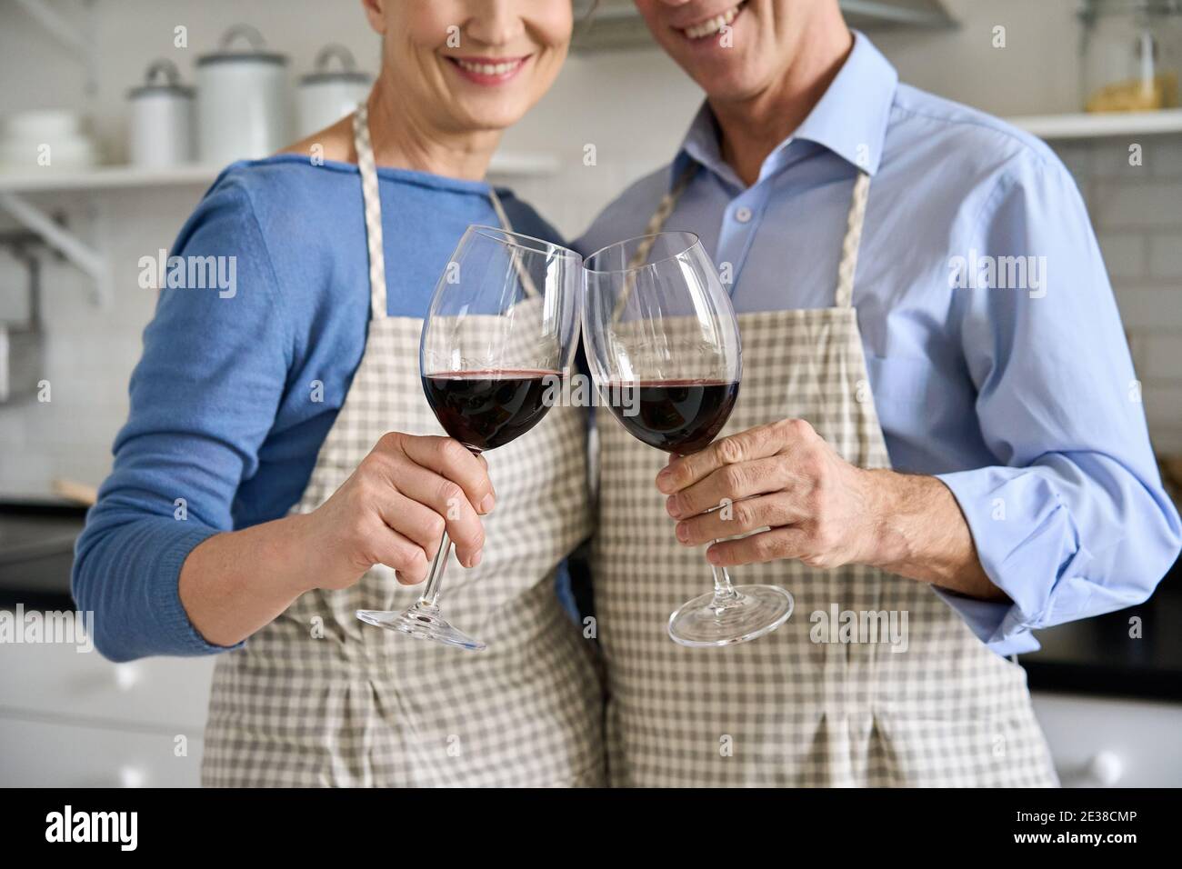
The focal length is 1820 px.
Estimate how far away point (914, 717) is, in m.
1.341
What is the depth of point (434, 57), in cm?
136.8
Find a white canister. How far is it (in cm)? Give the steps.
Pixel: (241, 101)
Endpoints: (233, 161), (248, 26)
Apparent size = √((248 - 233)² + (161 - 26)²) = 136 px
Actual size ≈ 17.1 cm
Distance = focal length · actual size / apparent size = 1820 · 17.1 / 136 = 228.8 cm
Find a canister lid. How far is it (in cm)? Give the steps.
Pixel: (243, 54)
Endpoints: (199, 57), (286, 55)
Apparent size = √((286 - 199)² + (57 - 55)²) = 87 px
Actual size ≈ 11.1 cm
Distance = focal length · actual size / apparent size = 1820 · 11.1 / 87 = 232.2 cm
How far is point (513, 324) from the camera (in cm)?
112.5
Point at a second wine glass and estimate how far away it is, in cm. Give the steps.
Pixel: (492, 368)
Endpoints: (421, 637), (524, 236)
Apparent size = √((524 - 421)² + (637 - 236)²) = 414 px
Actual size ≈ 25.5 cm
Distance = focal length · actual size / apparent size = 1820 · 25.5 / 414 = 112.1 cm
